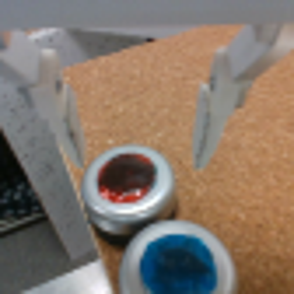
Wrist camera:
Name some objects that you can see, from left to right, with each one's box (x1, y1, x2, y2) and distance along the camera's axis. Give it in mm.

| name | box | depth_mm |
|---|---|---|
| silver jar with blue lid | [80, 144, 175, 238] | 251 |
| silver jar with blue lid | [119, 220, 238, 294] | 209 |

